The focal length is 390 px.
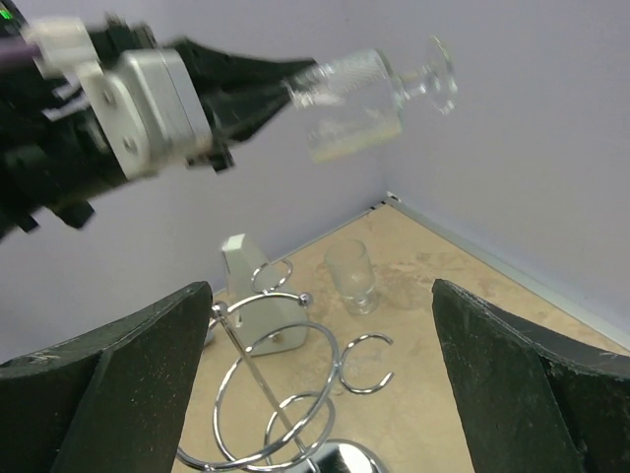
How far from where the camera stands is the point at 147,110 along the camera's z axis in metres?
0.153

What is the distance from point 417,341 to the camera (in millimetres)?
570

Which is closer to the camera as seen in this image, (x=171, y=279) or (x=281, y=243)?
(x=171, y=279)

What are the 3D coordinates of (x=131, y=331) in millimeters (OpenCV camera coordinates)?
(-48, 22, 96)

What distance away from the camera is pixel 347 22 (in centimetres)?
75.9

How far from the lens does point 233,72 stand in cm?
23.8

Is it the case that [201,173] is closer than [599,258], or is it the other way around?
[599,258]

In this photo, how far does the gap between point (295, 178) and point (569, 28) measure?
56.2cm

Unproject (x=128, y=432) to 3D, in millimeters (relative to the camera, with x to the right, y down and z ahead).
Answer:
(-46, 45, 91)

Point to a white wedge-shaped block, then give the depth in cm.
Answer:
[245, 271], 55.8 cm

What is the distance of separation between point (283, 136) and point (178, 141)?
66.7cm

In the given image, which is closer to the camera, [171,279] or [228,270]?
[228,270]

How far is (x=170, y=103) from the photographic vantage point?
15.9 centimetres

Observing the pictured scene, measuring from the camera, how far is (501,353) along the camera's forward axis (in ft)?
0.284

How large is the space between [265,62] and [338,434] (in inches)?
17.28

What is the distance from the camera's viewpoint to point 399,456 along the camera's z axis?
0.447 metres

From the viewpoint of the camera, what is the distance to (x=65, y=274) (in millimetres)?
738

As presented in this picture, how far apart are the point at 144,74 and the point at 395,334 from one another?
52.0 cm
